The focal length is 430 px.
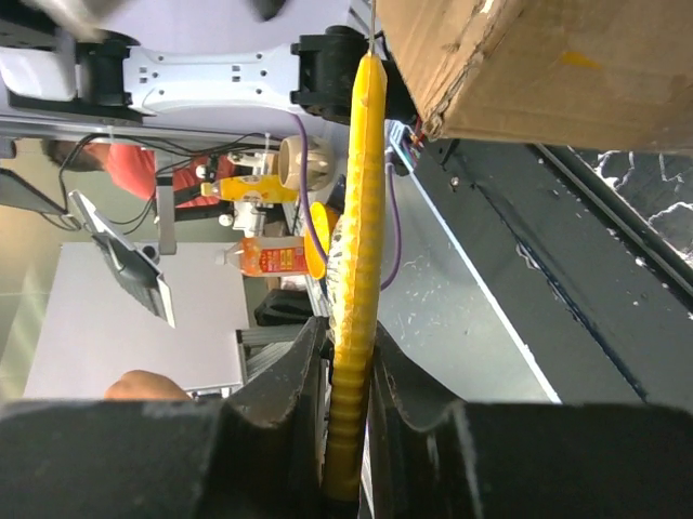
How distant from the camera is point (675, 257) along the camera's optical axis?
9.86 inches

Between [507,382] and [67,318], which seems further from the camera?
[67,318]

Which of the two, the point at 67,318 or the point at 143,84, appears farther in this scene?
the point at 67,318

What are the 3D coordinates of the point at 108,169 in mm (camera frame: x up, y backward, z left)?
(351, -1552, 894)

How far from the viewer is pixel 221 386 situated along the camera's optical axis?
6.882ft

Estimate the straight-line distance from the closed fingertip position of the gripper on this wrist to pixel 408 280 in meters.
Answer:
0.398

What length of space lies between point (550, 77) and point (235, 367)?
2205mm

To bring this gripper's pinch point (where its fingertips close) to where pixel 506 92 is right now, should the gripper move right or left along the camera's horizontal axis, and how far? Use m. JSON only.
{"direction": "right", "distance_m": 0.057}

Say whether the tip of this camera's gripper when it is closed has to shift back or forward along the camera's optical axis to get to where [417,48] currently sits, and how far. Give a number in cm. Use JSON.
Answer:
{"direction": "forward", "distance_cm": 2.8}

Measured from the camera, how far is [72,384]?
1.984 meters

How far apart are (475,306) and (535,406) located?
1.320 ft

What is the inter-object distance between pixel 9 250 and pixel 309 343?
278.5cm

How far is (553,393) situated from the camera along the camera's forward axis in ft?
1.090

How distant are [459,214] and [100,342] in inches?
88.14

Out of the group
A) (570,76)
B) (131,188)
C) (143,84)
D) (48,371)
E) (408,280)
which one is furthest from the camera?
(48,371)

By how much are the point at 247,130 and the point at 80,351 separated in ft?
6.105

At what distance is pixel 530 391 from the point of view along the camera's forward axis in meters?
0.357

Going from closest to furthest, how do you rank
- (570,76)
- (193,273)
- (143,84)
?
(570,76), (143,84), (193,273)

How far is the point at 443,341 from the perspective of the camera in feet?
1.548

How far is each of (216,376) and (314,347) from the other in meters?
2.185

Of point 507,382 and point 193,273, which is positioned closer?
point 507,382

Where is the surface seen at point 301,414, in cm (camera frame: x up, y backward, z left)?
(-2.3, -6.4, 0.7)

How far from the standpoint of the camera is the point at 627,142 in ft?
0.635

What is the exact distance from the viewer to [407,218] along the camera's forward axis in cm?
53.8

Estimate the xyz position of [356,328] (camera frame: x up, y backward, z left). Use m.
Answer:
(-0.015, -0.100, -0.001)

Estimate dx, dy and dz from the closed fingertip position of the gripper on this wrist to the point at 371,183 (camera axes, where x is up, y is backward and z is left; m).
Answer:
(0.039, 0.044, -0.007)

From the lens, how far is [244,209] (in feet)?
4.632
